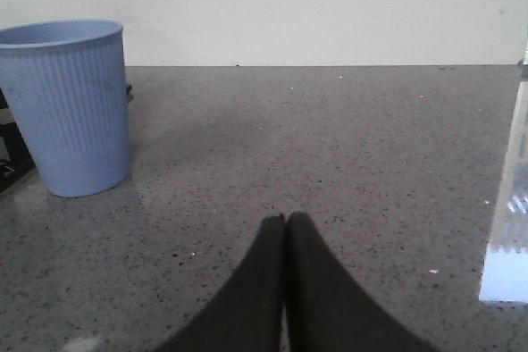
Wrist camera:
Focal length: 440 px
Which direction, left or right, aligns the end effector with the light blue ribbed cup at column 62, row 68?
Left
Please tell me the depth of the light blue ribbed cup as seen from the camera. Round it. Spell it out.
Twenty-five centimetres
